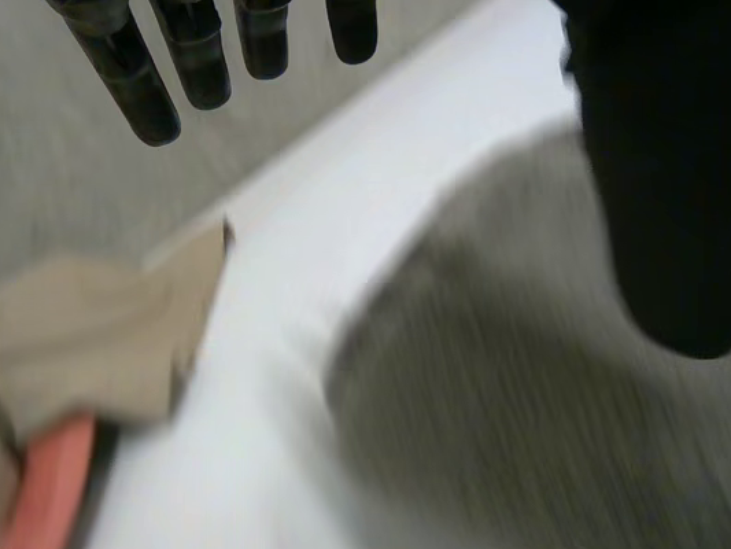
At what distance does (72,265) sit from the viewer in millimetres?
503

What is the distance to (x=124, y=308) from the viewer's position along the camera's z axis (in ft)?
1.452

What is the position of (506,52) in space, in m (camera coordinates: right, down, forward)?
(0.145, -0.228, 0.546)

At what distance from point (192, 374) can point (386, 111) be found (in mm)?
383

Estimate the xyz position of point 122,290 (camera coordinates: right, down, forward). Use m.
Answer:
(-0.209, 0.013, 0.463)

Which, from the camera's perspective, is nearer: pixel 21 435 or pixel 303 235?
pixel 21 435

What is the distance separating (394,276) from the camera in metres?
0.326

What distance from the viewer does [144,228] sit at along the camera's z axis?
2.147 ft

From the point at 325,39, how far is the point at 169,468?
1.922 feet

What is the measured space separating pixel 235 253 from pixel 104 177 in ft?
0.782

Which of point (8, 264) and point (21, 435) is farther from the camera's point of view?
point (8, 264)

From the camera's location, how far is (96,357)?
35.2cm

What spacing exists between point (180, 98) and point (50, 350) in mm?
363

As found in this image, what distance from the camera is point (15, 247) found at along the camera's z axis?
1.951 feet

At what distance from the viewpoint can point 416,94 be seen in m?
0.608

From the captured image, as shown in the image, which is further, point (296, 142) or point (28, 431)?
point (296, 142)

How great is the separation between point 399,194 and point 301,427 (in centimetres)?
20.6

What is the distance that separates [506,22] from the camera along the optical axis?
0.643 metres

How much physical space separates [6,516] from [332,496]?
17.6 cm

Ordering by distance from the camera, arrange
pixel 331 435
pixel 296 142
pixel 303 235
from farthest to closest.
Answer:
pixel 296 142, pixel 303 235, pixel 331 435

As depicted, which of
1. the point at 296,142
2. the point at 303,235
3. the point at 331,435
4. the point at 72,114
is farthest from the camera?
the point at 296,142

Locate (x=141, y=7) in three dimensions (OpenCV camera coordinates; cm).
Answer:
(-25.0, -29.9, 59.4)

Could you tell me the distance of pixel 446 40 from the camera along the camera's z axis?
2.440 feet
